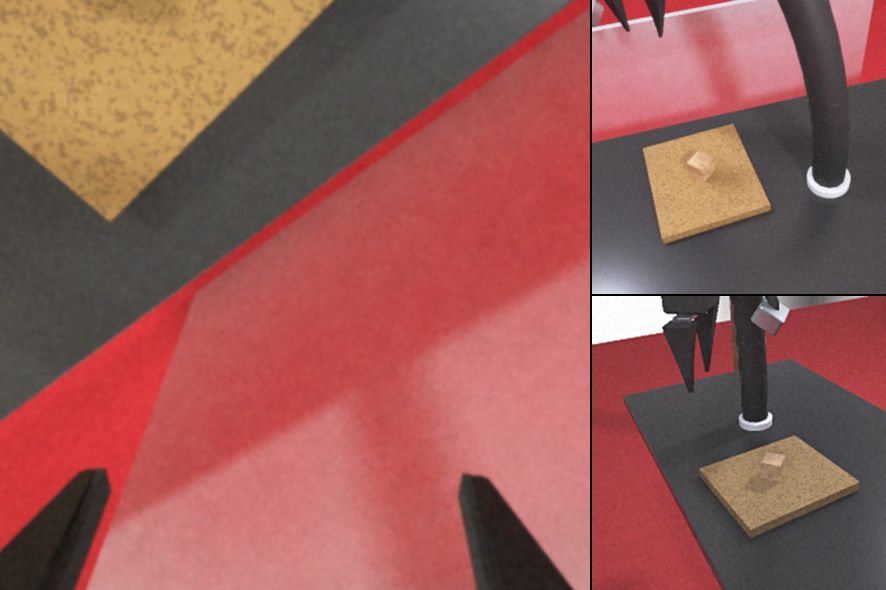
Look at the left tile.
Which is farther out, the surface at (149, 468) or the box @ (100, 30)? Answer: surface at (149, 468)
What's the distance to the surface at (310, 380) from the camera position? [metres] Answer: 0.885
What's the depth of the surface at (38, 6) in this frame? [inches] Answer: 13.5
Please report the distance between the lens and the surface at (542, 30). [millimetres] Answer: 1171
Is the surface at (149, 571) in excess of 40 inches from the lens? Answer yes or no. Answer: No.
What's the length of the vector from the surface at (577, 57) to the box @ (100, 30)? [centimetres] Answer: 91.3
